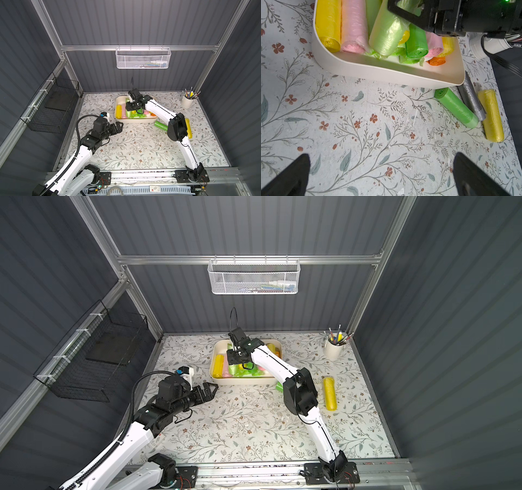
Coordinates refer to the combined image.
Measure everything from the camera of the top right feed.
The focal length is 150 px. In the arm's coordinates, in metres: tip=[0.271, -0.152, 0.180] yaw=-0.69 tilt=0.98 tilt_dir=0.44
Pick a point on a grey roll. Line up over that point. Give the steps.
Grey roll: pixel (471, 99)
Going straight down, the gripper lands at: (323, 149)
Error right in the picture ≈ 0.403 m
Error up in the picture ≈ 0.118 m
Picture right, in the arm's axes = (cos(yaw), sin(yaw)) = (cos(-0.69), sin(-0.69)) = (0.771, -0.637)
Picture up, in the arm's axes = (-sin(yaw), cos(yaw)) = (0.637, 0.771)
Move = error right * picture right + error up * picture up = 0.403 * (0.771, -0.637) + 0.118 * (0.637, 0.771) = (0.386, -0.166) m
Goal = tip + move = (0.271, -0.152) + (0.386, -0.166) = (0.657, -0.318) m
Length of the move = sqrt(0.386^2 + (-0.166)^2) = 0.420 m
Lined up before the move (within 0.02 m)? 0.420 >= 0.02, so no
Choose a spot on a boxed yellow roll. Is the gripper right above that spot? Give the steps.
Boxed yellow roll: pixel (328, 11)
Going straight down, the gripper lands at: (323, 149)
Error right in the picture ≈ -0.031 m (measured parallel to the ground, though from here the point appears right of the landing spot)
Error up in the picture ≈ 0.195 m
Picture right, in the arm's axes = (cos(yaw), sin(yaw)) = (cos(-0.69), sin(-0.69)) = (0.771, -0.637)
Picture up, in the arm's axes = (-sin(yaw), cos(yaw)) = (0.637, 0.771)
Move = error right * picture right + error up * picture up = -0.031 * (0.771, -0.637) + 0.195 * (0.637, 0.771) = (0.100, 0.170) m
Goal = tip + move = (0.271, -0.152) + (0.100, 0.170) = (0.371, 0.018) m
Length of the move = sqrt(0.100^2 + 0.170^2) = 0.197 m
Lined up (within 0.02 m)? 0.197 >= 0.02, so no
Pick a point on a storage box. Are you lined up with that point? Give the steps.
Storage box: pixel (382, 71)
Going straight down, the gripper lands at: (323, 149)
Error right in the picture ≈ 0.062 m
Error up in the picture ≈ 0.111 m
Picture right, in the arm's axes = (cos(yaw), sin(yaw)) = (cos(-0.69), sin(-0.69)) = (0.771, -0.637)
Picture up, in the arm's axes = (-sin(yaw), cos(yaw)) = (0.637, 0.771)
Move = error right * picture right + error up * picture up = 0.062 * (0.771, -0.637) + 0.111 * (0.637, 0.771) = (0.119, 0.046) m
Goal = tip + move = (0.271, -0.152) + (0.119, 0.046) = (0.390, -0.106) m
Length of the move = sqrt(0.119^2 + 0.046^2) = 0.128 m
Lined up (within 0.02 m)? 0.128 >= 0.02, so no
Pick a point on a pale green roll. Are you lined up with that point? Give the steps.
Pale green roll: pixel (388, 34)
Going straight down, the gripper lands at: (323, 149)
Error right in the picture ≈ 0.055 m
Error up in the picture ≈ 0.156 m
Picture right, in the arm's axes = (cos(yaw), sin(yaw)) = (cos(-0.69), sin(-0.69)) = (0.771, -0.637)
Picture up, in the arm's axes = (-sin(yaw), cos(yaw)) = (0.637, 0.771)
Move = error right * picture right + error up * picture up = 0.055 * (0.771, -0.637) + 0.156 * (0.637, 0.771) = (0.142, 0.085) m
Goal = tip + move = (0.271, -0.152) + (0.142, 0.085) = (0.413, -0.067) m
Length of the move = sqrt(0.142^2 + 0.085^2) = 0.165 m
Lined up (within 0.02 m)? 0.165 >= 0.02, so no
